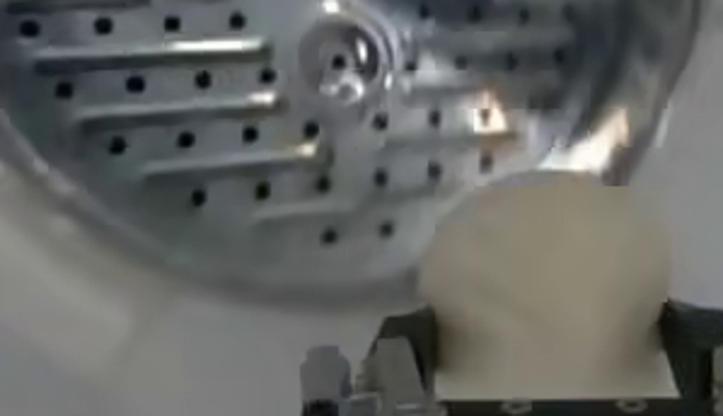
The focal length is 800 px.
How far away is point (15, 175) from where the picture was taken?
0.27 meters

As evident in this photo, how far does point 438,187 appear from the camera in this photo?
351 mm

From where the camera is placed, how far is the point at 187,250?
333mm

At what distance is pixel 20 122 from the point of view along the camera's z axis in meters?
0.31

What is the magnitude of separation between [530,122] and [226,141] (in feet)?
0.43

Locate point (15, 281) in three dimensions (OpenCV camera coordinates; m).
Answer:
(-0.104, 0.022, 0.273)

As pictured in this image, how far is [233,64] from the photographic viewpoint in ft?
1.10

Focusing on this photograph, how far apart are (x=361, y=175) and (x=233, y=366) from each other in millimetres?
183

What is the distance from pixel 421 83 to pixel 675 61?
11.0 centimetres

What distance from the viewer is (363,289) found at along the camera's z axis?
0.32 metres

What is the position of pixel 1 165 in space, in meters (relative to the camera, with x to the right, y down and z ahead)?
(-0.108, -0.014, 0.268)

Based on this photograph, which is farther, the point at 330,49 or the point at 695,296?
the point at 695,296

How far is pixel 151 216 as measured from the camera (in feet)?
1.07

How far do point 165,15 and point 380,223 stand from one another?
120 millimetres

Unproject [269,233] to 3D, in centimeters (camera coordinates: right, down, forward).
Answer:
(-3.6, 1.0, 34.1)

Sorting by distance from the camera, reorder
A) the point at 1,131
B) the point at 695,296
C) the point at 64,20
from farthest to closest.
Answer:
1. the point at 695,296
2. the point at 64,20
3. the point at 1,131

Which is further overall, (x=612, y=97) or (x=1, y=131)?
(x=612, y=97)

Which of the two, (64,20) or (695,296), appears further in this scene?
(695,296)

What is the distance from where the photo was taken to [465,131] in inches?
13.84

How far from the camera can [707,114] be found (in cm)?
55.1

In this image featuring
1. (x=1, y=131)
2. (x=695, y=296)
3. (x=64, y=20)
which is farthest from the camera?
(x=695, y=296)

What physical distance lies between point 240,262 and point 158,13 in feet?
0.34

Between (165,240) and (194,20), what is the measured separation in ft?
0.29
